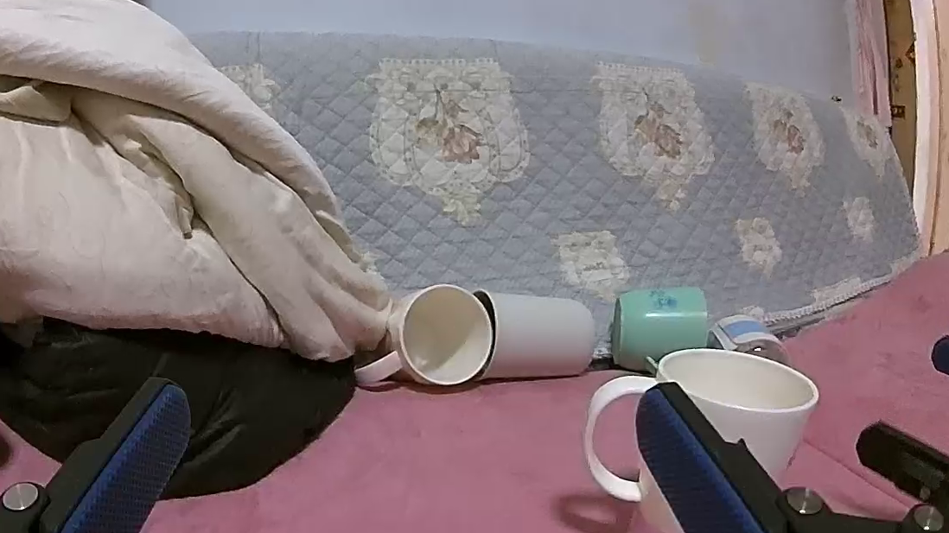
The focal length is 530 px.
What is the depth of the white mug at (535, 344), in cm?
47.8
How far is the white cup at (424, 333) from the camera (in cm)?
43.0
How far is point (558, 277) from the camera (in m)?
0.60
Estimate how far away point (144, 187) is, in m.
0.28
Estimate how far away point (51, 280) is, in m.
0.22
